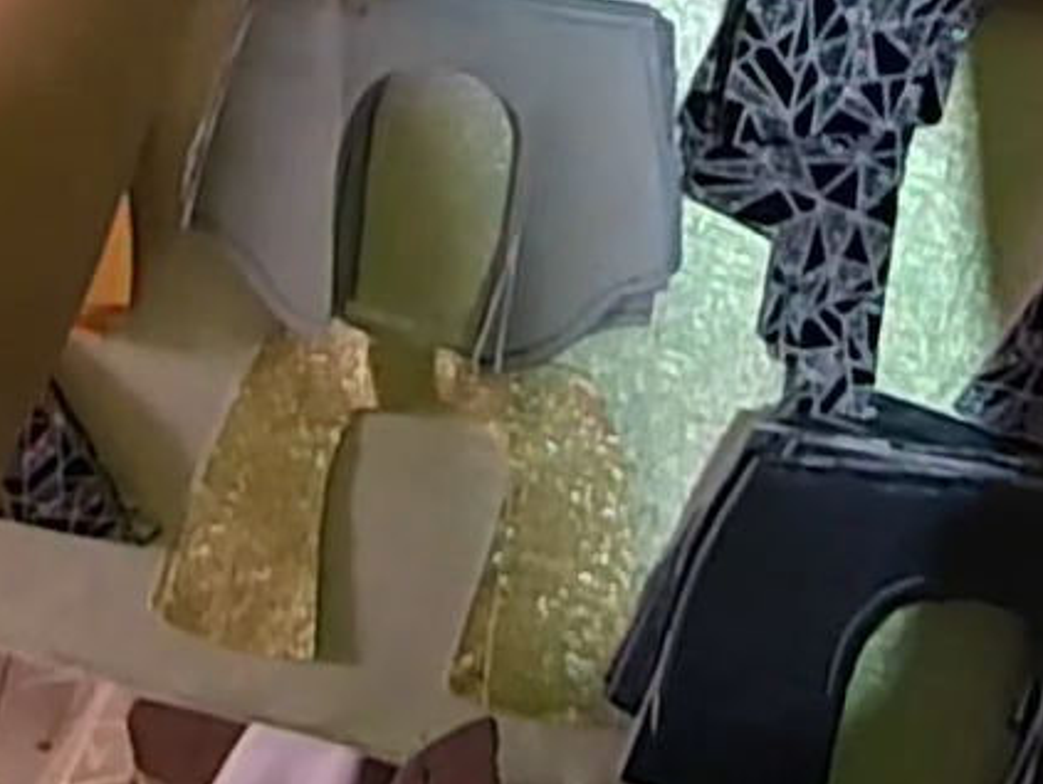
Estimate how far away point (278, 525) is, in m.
0.55
